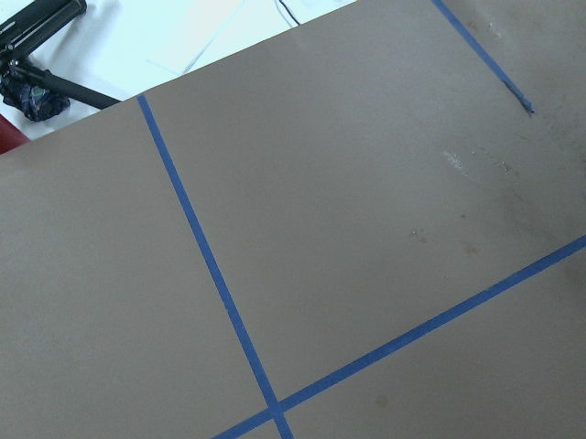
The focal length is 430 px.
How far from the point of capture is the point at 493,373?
1.278ft

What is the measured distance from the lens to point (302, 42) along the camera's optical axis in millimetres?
543

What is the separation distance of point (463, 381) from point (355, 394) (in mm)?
99

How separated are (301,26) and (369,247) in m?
0.310

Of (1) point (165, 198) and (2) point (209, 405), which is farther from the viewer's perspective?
(1) point (165, 198)

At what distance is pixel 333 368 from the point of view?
0.399 metres

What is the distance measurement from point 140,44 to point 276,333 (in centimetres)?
54.4

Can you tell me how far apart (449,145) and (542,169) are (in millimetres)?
101

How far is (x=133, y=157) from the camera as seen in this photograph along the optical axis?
0.494 metres

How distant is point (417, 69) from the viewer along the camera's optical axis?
51.9 centimetres

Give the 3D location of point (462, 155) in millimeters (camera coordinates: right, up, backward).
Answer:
(188, 73, -473)

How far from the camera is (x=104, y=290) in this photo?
43.8 centimetres

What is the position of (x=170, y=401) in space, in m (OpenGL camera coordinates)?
(-0.114, -0.168, -0.396)

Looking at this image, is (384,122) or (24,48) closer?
(384,122)

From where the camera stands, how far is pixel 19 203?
1.573 ft

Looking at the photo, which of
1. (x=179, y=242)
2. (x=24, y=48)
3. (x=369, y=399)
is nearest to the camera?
(x=369, y=399)

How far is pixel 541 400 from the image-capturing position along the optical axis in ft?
1.243

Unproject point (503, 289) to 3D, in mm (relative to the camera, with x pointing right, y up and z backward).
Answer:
(205, -66, -417)

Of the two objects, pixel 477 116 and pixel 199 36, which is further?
pixel 199 36

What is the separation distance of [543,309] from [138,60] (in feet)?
2.149

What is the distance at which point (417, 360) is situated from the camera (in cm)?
39.7

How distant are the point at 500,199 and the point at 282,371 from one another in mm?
287

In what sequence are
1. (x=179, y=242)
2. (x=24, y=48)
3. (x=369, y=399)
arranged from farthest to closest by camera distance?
(x=24, y=48)
(x=179, y=242)
(x=369, y=399)
